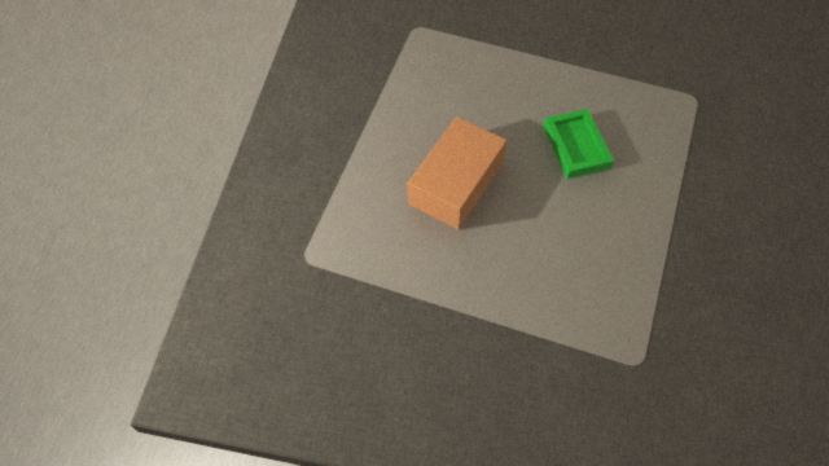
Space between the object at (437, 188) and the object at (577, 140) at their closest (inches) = 2.5
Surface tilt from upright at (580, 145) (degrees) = 90
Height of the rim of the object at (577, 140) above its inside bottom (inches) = 0.3
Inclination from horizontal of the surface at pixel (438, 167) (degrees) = 0
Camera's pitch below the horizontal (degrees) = 60
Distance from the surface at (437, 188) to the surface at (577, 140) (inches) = 7.6
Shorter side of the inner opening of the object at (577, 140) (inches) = 1.5
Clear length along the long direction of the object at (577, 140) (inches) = 2.5
